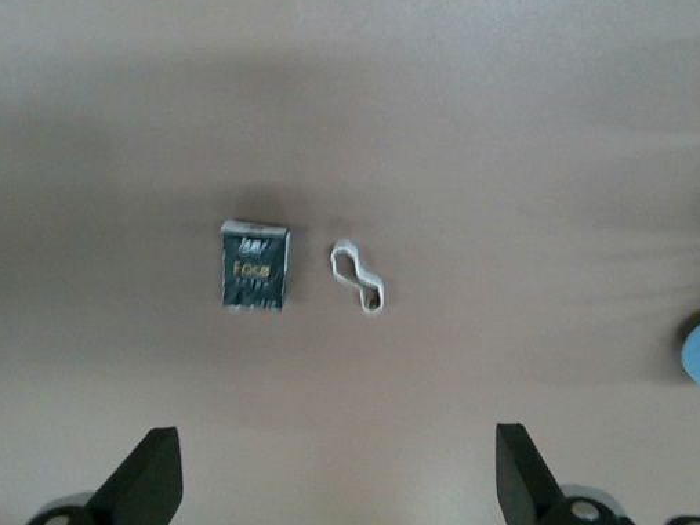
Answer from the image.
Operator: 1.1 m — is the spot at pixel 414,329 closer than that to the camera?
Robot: Yes
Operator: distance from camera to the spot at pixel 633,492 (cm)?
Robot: 56.2 cm.
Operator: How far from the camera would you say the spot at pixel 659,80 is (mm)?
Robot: Somewhere near 392 mm.
